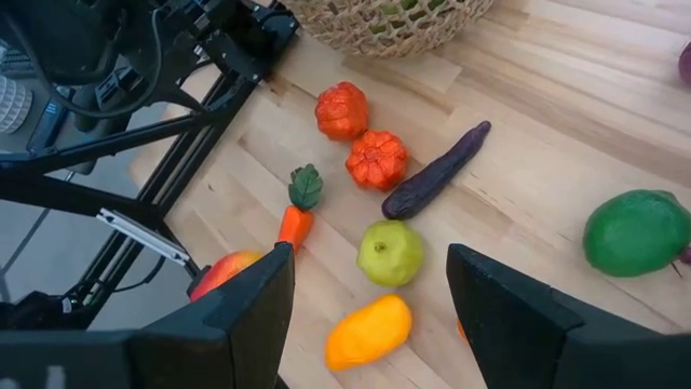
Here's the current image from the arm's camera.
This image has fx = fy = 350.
How far away from the viewer does pixel <146, 101> sit?
about 359 mm

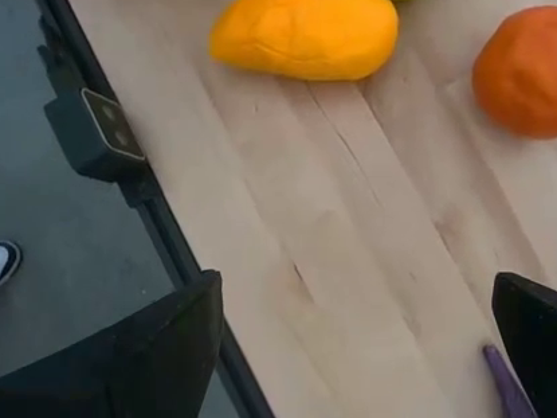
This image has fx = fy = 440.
How far away from the viewer does pixel <544, 190> sit?
about 270 mm

